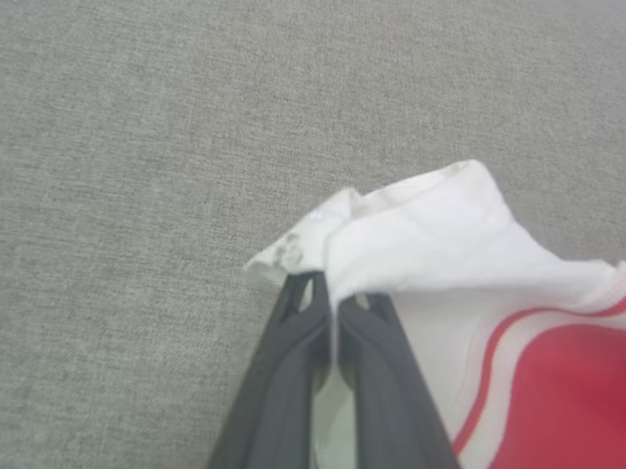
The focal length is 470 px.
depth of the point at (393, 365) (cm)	7.1
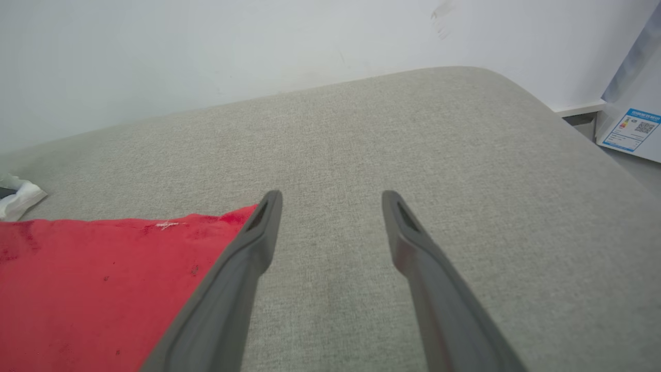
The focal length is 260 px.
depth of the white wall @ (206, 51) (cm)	48.4
